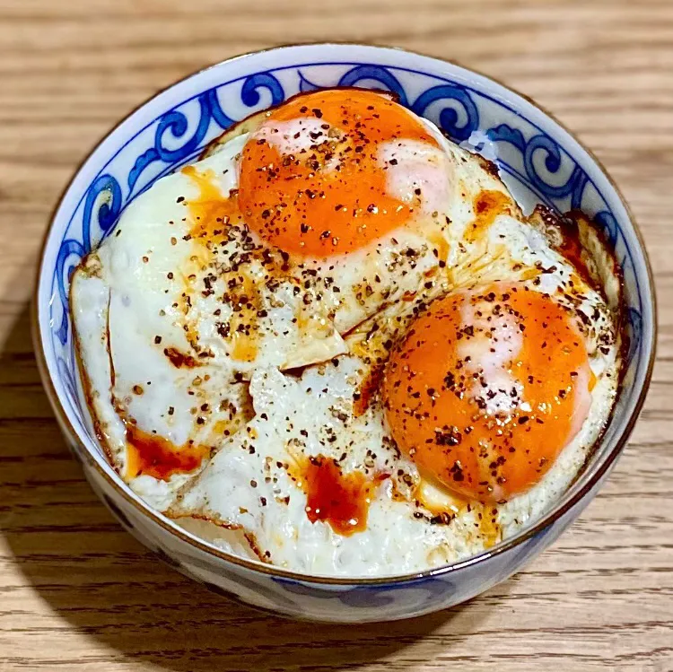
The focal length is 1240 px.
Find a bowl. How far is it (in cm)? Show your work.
Position in the image: (465, 120)
Endpoints: (317, 618), (344, 44)
Size in pixels = sqrt((344 - 317)**2 + (618 - 44)**2) = 575 px
Physical size ~ 12.5 cm
Distance = focal length * physical size / size in pixels = 1240 * 12.5 / 575 = 27.0 cm
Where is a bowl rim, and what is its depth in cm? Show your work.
Position in the image: (327, 579)
Endpoints: (35, 350), (650, 377)
Size in pixels = sqrt((650 - 35)**2 + (377 - 350)**2) = 616 px
Physical size ~ 11.2 cm
Distance = focal length * physical size / size in pixels = 1240 * 11.2 / 616 = 22.5 cm
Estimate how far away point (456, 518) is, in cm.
25.2
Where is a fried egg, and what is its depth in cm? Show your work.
Position in the image: (345, 341)
Endpoints: (71, 305), (618, 377)
Size in pixels = sqrt((618 - 71)**2 + (377 - 305)**2) = 552 px
Physical size ~ 11.6 cm
Distance = focal length * physical size / size in pixels = 1240 * 11.6 / 552 = 26.1 cm
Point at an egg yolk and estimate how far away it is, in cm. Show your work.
Position in the image: (488, 389)
Endpoints: (436, 477), (544, 294)
Size in pixels = sqrt((544 - 436)**2 + (477 - 294)**2) = 212 px
Physical size ~ 4.3 cm
Distance = focal length * physical size / size in pixels = 1240 * 4.3 / 212 = 25.2 cm
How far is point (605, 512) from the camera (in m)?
0.281
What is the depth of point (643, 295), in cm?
25.4
